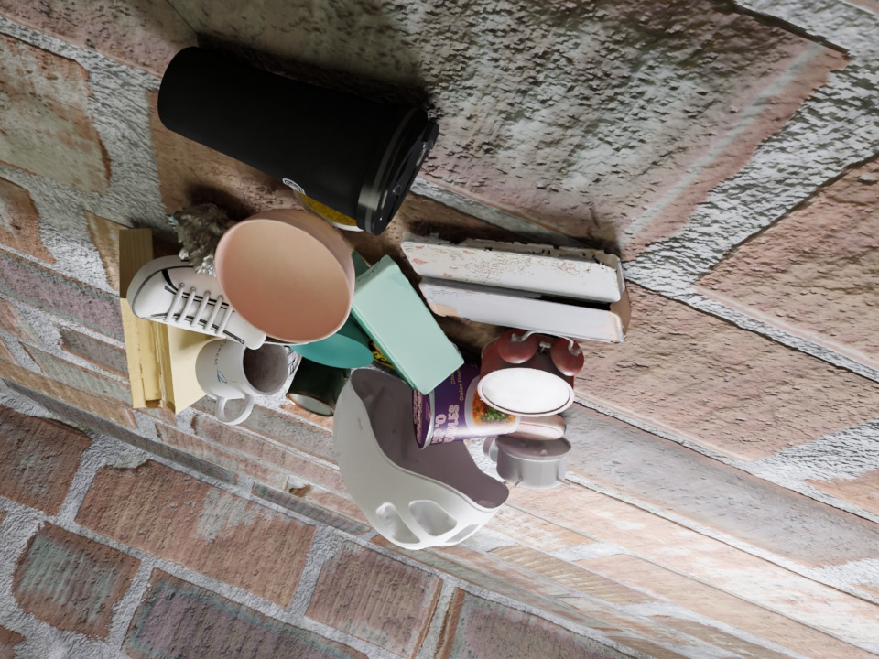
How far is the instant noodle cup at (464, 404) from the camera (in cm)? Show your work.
Edges: (415, 435), (518, 418)
True size across the view: about 13.4 cm
Size in the image = sqrt((518 - 415)^2 + (435 - 418)^2) = 104 px
Focal length: about 840 px
Depth = focal length * true size / size in the image = 840 * 13.4 / 104 = 108.2 cm
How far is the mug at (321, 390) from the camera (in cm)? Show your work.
Edges: (326, 365), (307, 411)
True size across the view: about 7.7 cm
Size in the image = sqrt((326 - 307)^2 + (411 - 365)^2) = 50 px
Depth = focal length * true size / size in the image = 840 * 7.7 / 50 = 129.4 cm
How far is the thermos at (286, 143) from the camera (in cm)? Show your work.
Edges: (158, 100), (417, 175)
True size across the view: about 22.3 cm
Size in the image = sqrt((417 - 158)^2 + (175 - 100)^2) = 270 px
Depth = focal length * true size / size in the image = 840 * 22.3 / 270 = 69.4 cm
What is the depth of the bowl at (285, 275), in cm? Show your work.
Edges: (215, 275), (355, 275)
True size across the view: about 14.6 cm
Size in the image = 355 - 215 = 140 px
Depth = focal length * true size / size in the image = 840 * 14.6 / 140 = 87.6 cm
